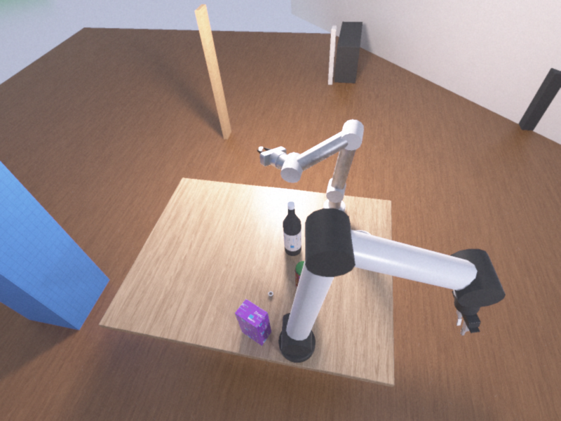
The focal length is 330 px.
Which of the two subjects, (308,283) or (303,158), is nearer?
(308,283)

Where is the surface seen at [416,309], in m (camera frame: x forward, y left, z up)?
(2.008, -0.838, -0.609)

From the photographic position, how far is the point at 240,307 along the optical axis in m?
1.097

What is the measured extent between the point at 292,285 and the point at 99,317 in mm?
1473

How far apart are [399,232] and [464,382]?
3.303ft

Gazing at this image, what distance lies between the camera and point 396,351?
185.2 cm

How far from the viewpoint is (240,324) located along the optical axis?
1149mm

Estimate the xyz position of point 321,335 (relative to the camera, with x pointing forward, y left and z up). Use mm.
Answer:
(1194, -151, -457)

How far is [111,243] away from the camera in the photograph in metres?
2.472

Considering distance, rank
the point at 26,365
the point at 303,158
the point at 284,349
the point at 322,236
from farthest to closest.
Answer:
the point at 26,365, the point at 303,158, the point at 284,349, the point at 322,236

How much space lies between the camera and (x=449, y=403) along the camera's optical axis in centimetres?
167.6

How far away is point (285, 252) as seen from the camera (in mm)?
1431

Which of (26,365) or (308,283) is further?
(26,365)

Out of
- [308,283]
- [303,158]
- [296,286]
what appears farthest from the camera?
[296,286]

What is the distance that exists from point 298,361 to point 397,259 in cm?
61.8

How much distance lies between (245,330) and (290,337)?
0.204 meters

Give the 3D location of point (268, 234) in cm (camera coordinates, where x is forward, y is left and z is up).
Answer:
(150.8, 5.7, -10.9)

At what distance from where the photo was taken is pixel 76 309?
6.540ft

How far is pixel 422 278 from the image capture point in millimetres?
730

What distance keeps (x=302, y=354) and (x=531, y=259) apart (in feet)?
6.423

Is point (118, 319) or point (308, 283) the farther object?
point (118, 319)

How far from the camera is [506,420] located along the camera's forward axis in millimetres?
1614

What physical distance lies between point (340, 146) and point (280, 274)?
573 mm
